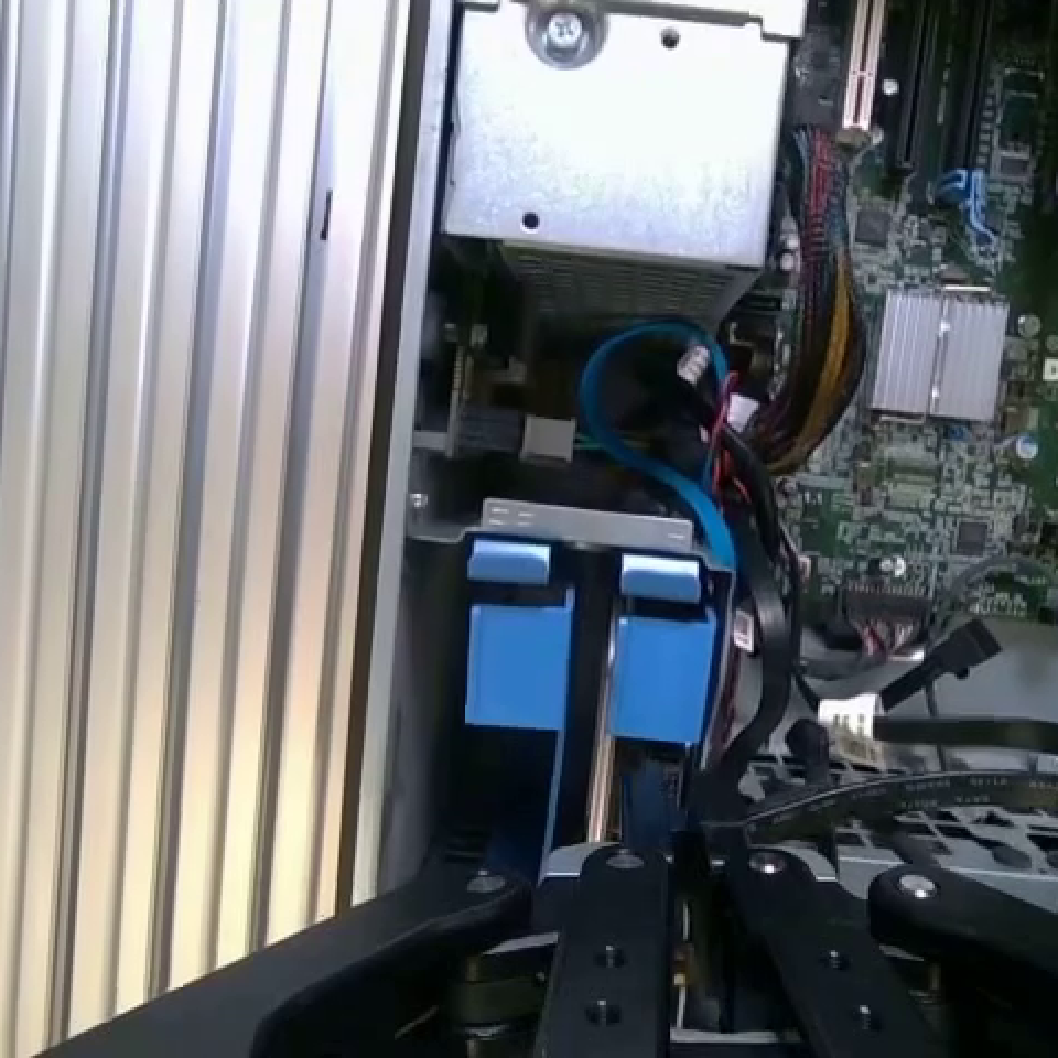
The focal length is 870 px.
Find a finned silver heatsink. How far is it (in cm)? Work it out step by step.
Location: (942, 336)
Endpoints: (931, 415), (947, 292)
Size in the image = sqrt((947 - 931)^2 + (415 - 292)^2) = 124 px
True size ≈ 4.3 cm
Distance = focal length * true size / size in the image = 870 * 4.3 / 124 = 30.2 cm
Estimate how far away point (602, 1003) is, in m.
0.08
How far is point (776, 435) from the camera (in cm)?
25.3
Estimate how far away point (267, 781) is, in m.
0.34
